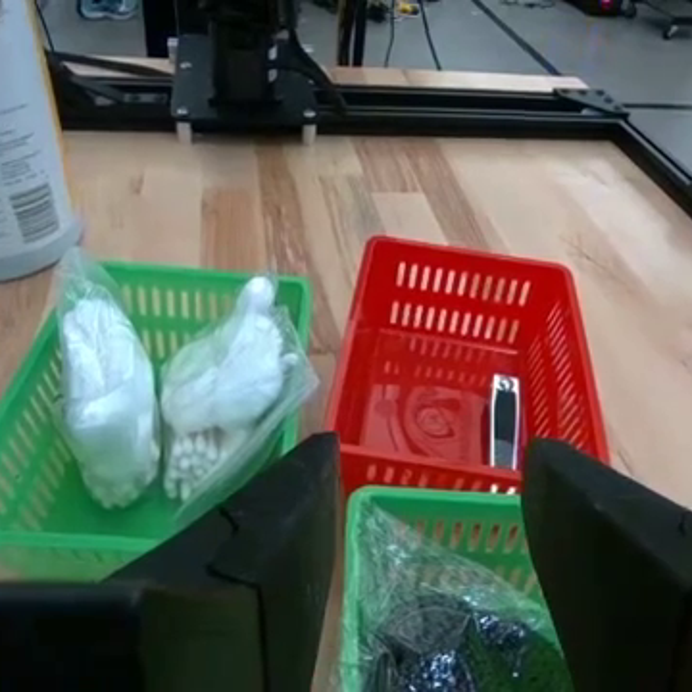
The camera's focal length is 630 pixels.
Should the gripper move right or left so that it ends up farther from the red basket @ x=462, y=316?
Left.

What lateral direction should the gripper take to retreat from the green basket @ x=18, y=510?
Right.

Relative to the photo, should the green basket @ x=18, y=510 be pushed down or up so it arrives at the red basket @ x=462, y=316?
Up.

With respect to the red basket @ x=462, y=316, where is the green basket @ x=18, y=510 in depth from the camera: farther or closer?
Closer.

